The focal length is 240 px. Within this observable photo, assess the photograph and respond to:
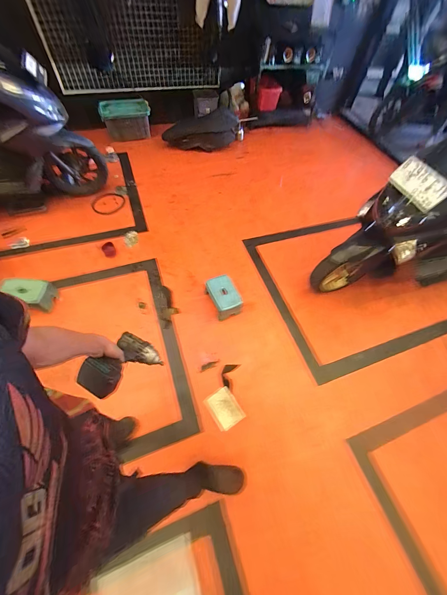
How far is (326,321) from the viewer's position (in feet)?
5.743

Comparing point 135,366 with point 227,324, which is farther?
point 227,324

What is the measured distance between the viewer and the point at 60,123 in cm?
157.4

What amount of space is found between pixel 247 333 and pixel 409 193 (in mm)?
1156

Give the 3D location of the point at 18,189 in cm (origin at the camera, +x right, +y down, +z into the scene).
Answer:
(-155.3, -81.8, 178.1)

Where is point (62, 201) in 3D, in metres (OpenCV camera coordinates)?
(-1.409, -0.842, 2.053)

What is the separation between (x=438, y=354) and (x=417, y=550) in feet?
3.697

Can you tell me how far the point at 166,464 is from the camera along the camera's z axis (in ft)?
4.014

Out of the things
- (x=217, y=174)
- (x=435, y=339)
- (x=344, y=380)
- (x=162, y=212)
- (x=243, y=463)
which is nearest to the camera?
(x=243, y=463)

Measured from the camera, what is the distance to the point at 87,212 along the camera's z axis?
2051 mm

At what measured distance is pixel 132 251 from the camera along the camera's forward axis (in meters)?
1.899

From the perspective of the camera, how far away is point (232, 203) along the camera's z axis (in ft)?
7.621

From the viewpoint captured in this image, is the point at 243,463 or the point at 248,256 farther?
the point at 248,256

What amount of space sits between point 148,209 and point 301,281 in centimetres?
148.7

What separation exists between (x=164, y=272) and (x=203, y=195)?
961 mm

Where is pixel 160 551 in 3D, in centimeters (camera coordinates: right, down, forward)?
(-28.0, 113.3, 104.8)

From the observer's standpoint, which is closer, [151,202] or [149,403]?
[149,403]

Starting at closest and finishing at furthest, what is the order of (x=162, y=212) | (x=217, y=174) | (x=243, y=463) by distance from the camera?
(x=243, y=463) → (x=162, y=212) → (x=217, y=174)

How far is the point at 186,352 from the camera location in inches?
59.88

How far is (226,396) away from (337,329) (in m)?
0.947

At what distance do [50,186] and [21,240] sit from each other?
21.95 inches

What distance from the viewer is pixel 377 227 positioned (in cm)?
132.5

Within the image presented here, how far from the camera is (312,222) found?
231.2cm
